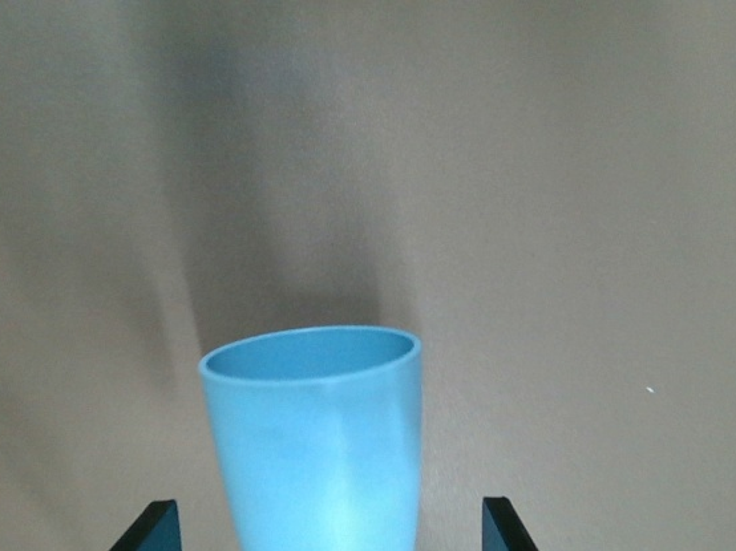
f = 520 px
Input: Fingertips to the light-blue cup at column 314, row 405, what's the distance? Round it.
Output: The gap between the jaw tips and the light-blue cup at column 314, row 405 is about 4 cm.
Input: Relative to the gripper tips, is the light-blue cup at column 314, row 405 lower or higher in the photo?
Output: The light-blue cup at column 314, row 405 is higher in the photo.
